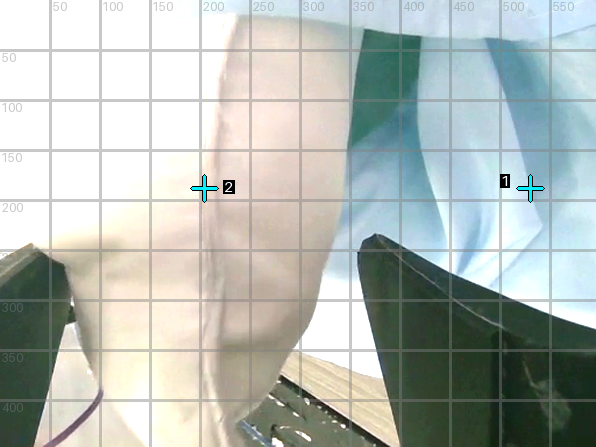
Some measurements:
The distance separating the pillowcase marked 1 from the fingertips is 0.157 m.
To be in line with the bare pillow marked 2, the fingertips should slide 0.002 m to the left.
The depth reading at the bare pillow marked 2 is 0.115 m.
